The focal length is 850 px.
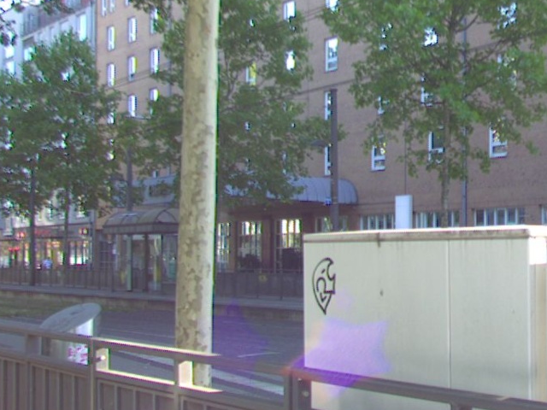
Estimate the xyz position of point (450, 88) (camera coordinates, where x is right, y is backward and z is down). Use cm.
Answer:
(394, -1879, -254)

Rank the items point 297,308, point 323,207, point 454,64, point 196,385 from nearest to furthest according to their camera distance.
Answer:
point 297,308
point 196,385
point 454,64
point 323,207

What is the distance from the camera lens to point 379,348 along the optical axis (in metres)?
15.6

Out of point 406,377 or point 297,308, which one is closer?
point 297,308

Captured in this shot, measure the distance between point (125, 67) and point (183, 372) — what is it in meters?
57.6

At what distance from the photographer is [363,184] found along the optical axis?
43860 mm

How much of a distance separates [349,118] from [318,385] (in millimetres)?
34785

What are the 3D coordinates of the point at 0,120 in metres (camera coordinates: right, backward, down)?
(-14.09, -49.59, -4.27)

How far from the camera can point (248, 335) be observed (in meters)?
19.2

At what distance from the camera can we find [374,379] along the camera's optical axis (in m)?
11.2

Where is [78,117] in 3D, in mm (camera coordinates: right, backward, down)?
(-8526, -41461, -3810)

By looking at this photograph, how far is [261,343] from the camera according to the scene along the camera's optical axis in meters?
16.9

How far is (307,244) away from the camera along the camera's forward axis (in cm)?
313

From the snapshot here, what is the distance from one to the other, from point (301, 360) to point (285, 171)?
734 inches

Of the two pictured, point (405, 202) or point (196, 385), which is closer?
point (196, 385)

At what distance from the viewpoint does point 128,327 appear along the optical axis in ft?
72.5

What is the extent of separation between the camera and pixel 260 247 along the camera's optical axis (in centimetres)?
5173

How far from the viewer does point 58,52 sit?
137 ft

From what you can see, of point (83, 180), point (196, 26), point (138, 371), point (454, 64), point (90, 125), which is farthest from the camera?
point (90, 125)

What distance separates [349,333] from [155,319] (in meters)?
7.86

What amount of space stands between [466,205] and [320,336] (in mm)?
21023

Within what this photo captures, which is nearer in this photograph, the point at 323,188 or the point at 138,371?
the point at 138,371

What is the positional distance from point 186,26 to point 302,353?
10.9m
